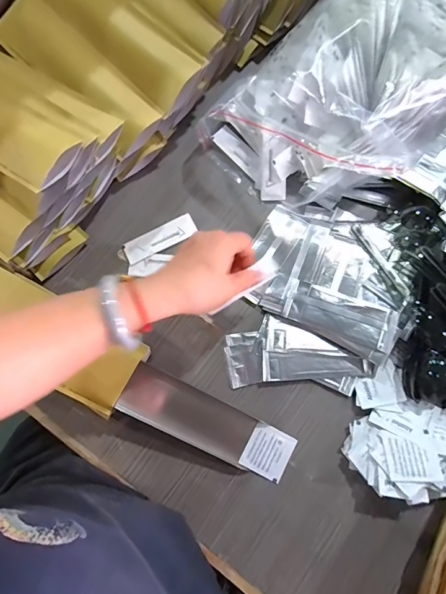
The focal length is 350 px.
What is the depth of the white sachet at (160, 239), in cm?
43.6
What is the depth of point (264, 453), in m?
0.390
